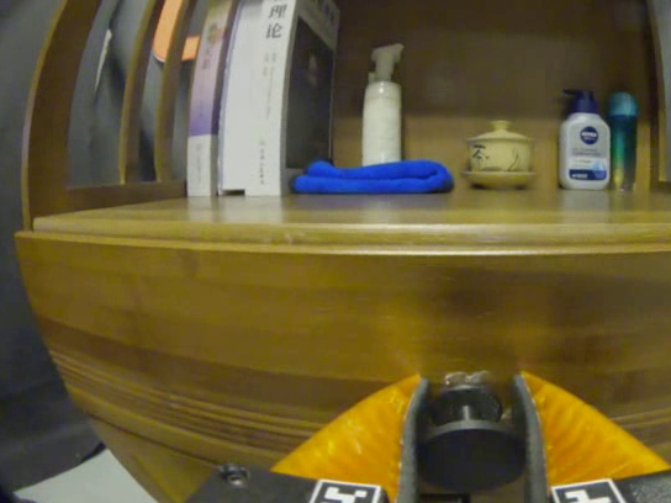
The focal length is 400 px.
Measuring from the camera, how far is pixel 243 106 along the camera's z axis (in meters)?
0.34

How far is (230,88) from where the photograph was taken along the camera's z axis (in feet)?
1.12

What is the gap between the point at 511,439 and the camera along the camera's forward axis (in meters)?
0.09

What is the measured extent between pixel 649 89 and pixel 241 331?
1.789 feet

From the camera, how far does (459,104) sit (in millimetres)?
435

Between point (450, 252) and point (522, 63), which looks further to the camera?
point (522, 63)

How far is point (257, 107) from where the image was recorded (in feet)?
1.10

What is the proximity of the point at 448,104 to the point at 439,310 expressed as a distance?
39.5cm

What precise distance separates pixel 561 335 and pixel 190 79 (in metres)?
0.40

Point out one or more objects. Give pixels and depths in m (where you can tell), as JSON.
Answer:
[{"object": "countertop", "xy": [664, 220]}, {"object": "folded blue cloth", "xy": [374, 176], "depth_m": 0.341}, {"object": "small lidded cup", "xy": [500, 149], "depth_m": 0.368}, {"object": "white spray bottle", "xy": [381, 112], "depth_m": 0.420}, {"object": "wooden cabinet", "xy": [454, 328], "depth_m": 0.130}]

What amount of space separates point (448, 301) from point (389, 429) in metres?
0.05

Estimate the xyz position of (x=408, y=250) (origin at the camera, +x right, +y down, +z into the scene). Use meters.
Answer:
(0.024, 0.000, 0.131)

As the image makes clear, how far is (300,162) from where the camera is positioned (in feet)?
1.27

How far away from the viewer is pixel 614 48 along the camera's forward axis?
0.35 meters

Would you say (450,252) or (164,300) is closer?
(450,252)

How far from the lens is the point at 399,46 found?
0.41 metres

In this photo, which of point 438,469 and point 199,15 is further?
point 199,15

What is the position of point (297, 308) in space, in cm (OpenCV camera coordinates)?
(-1.5, 2.4, 14.5)
